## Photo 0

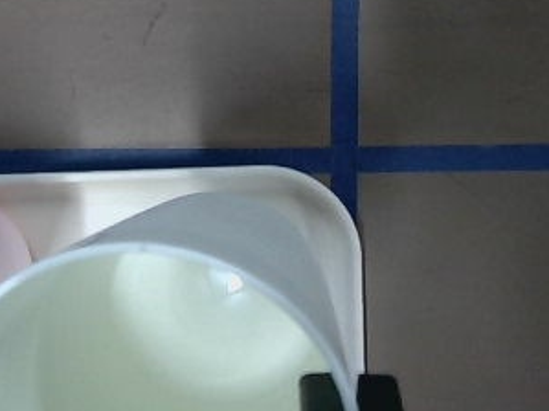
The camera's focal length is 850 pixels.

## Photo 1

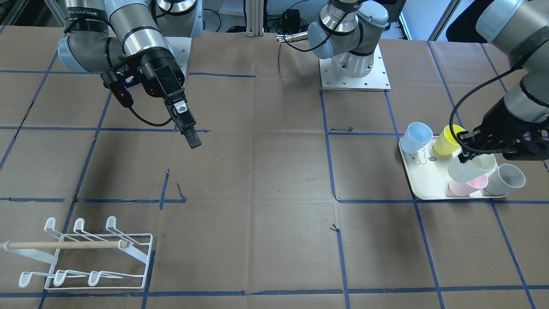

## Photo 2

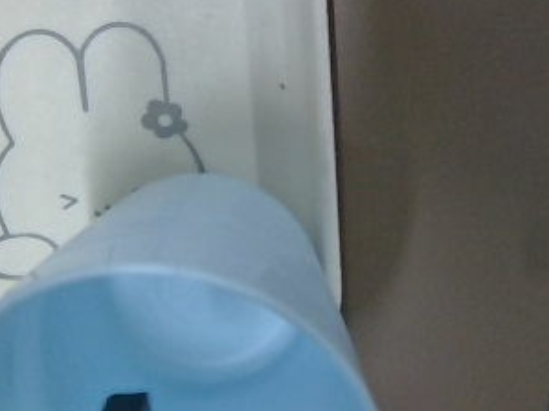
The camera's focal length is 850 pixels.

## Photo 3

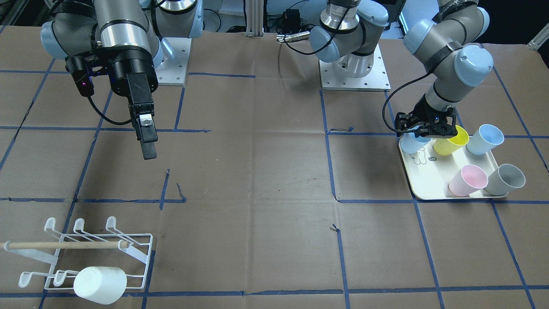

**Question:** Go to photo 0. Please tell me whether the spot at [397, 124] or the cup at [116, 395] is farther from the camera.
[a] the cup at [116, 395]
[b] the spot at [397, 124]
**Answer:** b

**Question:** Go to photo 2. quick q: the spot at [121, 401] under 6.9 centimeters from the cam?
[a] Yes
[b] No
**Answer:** b

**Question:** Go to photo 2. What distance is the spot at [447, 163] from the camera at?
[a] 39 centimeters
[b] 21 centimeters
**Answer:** b

